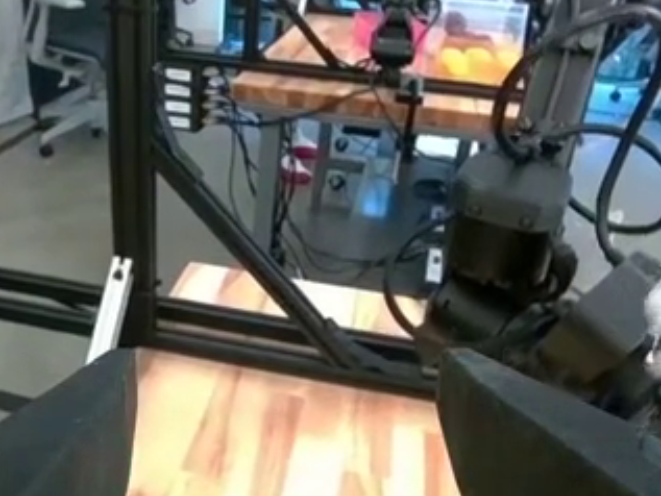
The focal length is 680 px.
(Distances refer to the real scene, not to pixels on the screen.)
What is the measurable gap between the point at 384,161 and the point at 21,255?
1520mm

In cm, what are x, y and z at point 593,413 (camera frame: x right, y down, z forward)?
(3.1, 2.0, 8.5)

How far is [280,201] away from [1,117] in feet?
7.48

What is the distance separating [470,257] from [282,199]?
143.2 centimetres

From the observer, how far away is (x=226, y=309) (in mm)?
749

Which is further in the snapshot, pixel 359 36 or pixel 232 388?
pixel 359 36

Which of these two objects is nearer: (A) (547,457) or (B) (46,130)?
(A) (547,457)

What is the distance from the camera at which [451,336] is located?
415 mm

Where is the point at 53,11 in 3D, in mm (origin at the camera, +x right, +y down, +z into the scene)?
(-1298, -1109, 3046)

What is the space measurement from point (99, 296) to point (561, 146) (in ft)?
1.70

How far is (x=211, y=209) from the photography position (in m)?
0.62

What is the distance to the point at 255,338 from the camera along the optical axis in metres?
0.72

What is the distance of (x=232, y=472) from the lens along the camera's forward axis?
0.57 meters

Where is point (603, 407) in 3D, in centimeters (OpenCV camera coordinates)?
(13.5, 8.0, 35.7)

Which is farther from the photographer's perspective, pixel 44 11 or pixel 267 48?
pixel 44 11

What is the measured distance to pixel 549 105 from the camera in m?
0.43

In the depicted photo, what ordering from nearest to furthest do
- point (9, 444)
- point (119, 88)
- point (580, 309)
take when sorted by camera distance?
1. point (9, 444)
2. point (580, 309)
3. point (119, 88)

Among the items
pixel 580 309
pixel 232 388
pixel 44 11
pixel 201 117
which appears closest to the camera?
pixel 580 309

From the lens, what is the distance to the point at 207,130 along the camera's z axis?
227.0 centimetres

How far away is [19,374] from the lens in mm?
1845

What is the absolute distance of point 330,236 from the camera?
8.603 feet

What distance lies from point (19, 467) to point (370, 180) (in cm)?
286.7

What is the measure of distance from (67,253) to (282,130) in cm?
115.7
